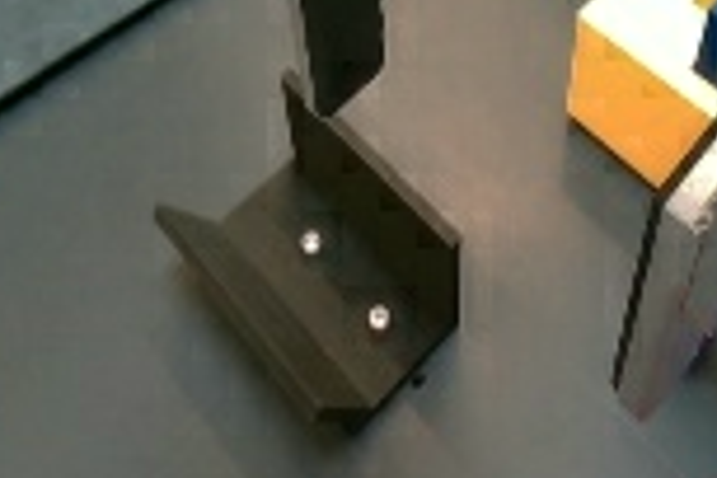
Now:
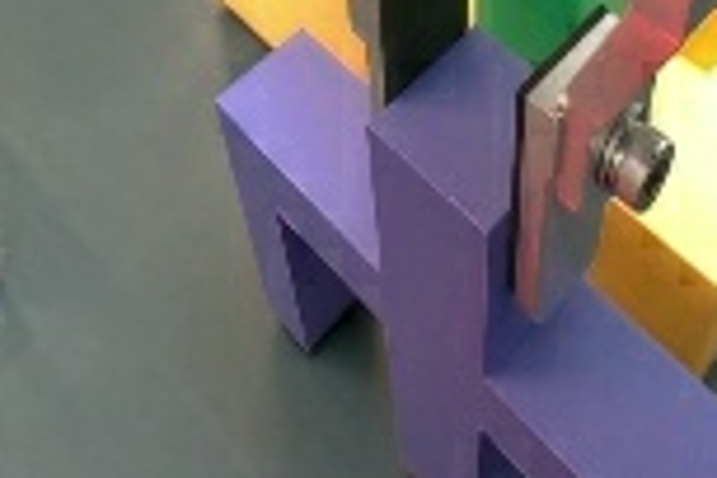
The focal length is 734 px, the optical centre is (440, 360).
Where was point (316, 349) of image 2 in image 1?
[695, 383]
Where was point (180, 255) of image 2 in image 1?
[584, 310]
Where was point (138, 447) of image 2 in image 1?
[587, 445]
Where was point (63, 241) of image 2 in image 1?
[496, 296]
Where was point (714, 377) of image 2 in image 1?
out of view
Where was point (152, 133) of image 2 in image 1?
[540, 218]
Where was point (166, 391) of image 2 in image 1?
[597, 407]
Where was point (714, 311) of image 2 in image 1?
out of view
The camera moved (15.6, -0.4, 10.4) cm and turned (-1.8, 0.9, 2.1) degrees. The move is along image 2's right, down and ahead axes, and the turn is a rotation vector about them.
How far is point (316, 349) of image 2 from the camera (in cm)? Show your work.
Same point in image 1: (695, 383)
Lens distortion: small
With the camera's turn undone = (695, 383) rotated by (1.8, -0.9, -2.1) degrees = (682, 351)
Parallax in x = 682 − 316 = 366 px
Pixels from centre = 682 − 440 = 242 px
Depth = (focal length × move right − pixels from centre × move ahead) / parallax = (734 × 15.6 − 242 × 10.4) / 366 = (11450.4 − 2516.8) / 366 = 8933.6 / 366 = 24.4 cm
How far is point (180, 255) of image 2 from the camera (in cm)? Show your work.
Same point in image 1: (584, 310)
Lens distortion: small, but non-square pixels can throw off triangulation
Estimated depth ≈ 25.8 cm
